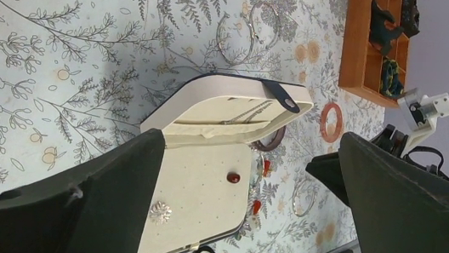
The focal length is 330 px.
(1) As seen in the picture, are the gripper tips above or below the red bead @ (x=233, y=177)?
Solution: In the picture, the gripper tips are above the red bead @ (x=233, y=177).
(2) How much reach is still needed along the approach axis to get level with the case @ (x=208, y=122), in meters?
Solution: The case @ (x=208, y=122) is 0.108 m ahead.
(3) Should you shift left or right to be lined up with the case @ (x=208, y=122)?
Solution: Easy: left.
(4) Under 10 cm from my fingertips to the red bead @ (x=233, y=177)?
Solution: no
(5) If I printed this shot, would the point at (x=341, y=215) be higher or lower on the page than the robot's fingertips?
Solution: The point at (x=341, y=215) is lower in the shot.
